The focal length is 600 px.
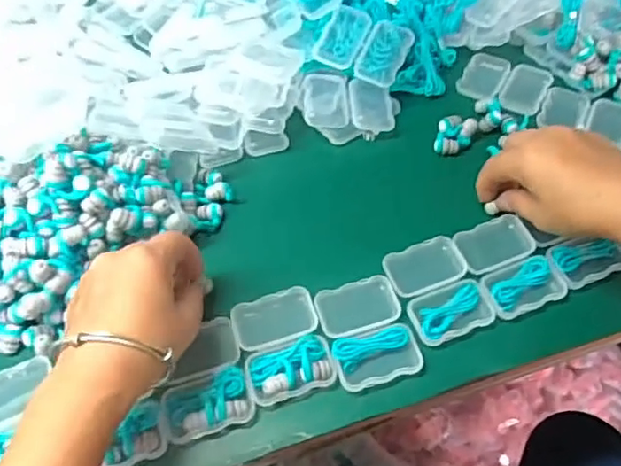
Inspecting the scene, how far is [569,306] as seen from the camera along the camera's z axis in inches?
16.18

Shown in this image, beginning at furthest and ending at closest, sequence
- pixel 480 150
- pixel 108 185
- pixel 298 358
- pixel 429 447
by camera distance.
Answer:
pixel 429 447, pixel 480 150, pixel 108 185, pixel 298 358

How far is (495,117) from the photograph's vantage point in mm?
511

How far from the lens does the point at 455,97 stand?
553mm

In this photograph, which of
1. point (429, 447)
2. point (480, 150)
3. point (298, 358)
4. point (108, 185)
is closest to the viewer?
point (298, 358)

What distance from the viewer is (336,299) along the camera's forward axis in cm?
42.5

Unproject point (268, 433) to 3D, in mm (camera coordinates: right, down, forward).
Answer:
(-26, 126, 376)

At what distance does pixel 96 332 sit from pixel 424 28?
38.8 cm

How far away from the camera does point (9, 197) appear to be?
0.427 meters

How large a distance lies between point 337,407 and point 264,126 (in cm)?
23.6

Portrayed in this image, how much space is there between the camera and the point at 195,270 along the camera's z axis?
1.350 feet

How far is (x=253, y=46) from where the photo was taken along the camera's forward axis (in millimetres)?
532

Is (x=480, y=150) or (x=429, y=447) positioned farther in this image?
(x=429, y=447)

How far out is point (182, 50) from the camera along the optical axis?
55.5 centimetres

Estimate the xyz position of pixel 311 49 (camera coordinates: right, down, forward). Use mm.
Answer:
(1, -161, 537)

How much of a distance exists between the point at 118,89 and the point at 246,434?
316 mm

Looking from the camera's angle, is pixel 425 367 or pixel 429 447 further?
pixel 429 447

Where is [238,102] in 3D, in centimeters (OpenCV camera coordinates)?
(-5.9, -10.8, 50.7)

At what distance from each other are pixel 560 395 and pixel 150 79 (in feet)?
2.669

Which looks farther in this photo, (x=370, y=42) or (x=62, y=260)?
(x=370, y=42)

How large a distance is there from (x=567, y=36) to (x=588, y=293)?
0.271 meters

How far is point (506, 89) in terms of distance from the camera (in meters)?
0.545

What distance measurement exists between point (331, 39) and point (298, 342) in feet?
0.937
